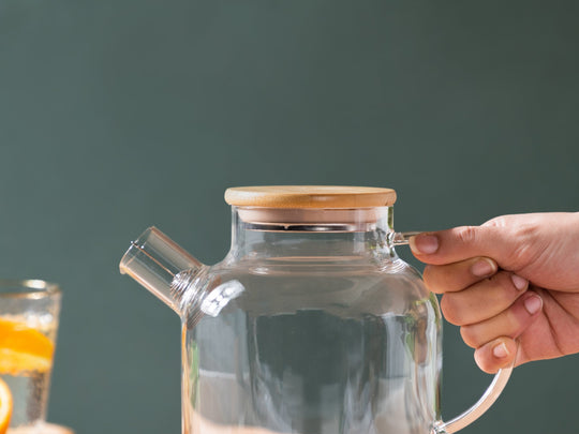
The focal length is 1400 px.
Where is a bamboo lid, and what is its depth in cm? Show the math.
Location: (310, 196)
Endpoints: (224, 196), (394, 196)
Apparent span = 394 - 224 = 170 px
Actual span ≈ 9.1 cm
Depth = focal length · actual span / apparent span = 1400 · 9.1 / 170 = 74.9 cm
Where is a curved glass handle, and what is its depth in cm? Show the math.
Location: (488, 393)
Endpoints: (404, 233), (477, 417)
Apparent span = √((477 - 404)² + (417 - 233)²) = 198 px
Actual span ≈ 11.2 cm
Depth = focal length · actual span / apparent span = 1400 · 11.2 / 198 = 79.2 cm
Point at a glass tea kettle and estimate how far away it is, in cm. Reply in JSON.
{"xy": [307, 378], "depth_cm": 76.0}
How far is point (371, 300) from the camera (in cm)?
76.7
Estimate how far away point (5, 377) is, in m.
0.956
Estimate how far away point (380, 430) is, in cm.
77.4
